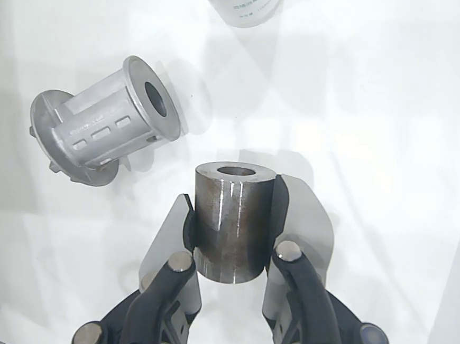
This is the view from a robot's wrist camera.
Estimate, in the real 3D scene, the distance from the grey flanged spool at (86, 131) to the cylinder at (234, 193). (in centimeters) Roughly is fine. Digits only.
8
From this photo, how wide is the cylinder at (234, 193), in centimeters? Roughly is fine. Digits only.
3
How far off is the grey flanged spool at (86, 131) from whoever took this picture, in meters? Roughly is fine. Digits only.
0.13
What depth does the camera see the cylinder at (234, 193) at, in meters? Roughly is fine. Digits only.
0.11
